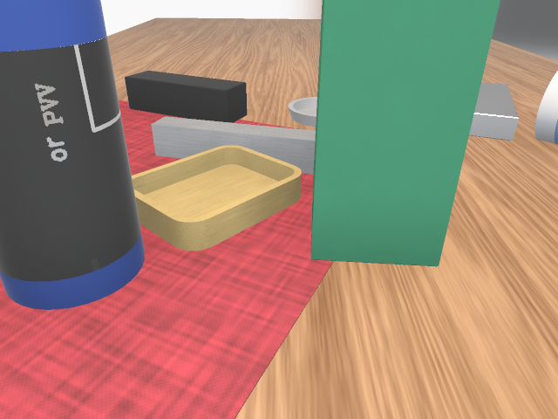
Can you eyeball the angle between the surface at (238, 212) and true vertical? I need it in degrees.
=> 0 degrees
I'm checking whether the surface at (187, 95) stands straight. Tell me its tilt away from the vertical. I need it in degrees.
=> 0 degrees
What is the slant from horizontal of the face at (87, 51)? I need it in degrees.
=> 90 degrees
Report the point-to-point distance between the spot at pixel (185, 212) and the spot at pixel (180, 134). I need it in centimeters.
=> 9.3 centimetres
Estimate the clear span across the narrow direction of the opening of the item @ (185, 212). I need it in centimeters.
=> 6.5 centimetres
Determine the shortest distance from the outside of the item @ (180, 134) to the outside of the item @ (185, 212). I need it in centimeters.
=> 0.4 centimetres
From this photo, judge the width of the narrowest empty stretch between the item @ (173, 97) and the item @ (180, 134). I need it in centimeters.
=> 6.3 centimetres
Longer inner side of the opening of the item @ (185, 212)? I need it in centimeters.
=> 8.4 centimetres
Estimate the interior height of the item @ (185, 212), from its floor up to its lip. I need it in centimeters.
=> 1.3 centimetres
